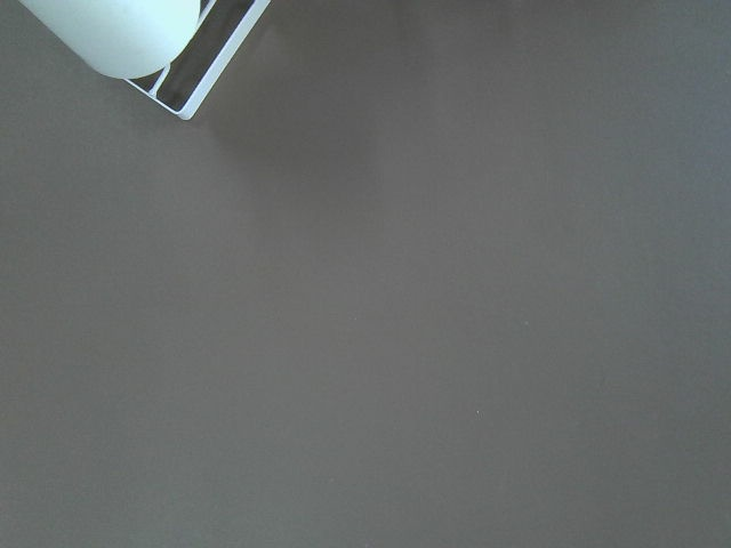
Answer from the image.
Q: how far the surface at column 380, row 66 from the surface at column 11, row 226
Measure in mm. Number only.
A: 278
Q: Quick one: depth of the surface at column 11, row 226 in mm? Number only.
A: 370
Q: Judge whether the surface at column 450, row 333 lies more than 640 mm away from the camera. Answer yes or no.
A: no
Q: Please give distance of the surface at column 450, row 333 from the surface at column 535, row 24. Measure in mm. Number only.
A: 207
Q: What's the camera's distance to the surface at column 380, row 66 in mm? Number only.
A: 350
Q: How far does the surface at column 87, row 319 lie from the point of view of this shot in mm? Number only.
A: 364
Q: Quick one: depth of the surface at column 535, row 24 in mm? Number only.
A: 342
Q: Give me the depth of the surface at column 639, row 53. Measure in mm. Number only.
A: 335
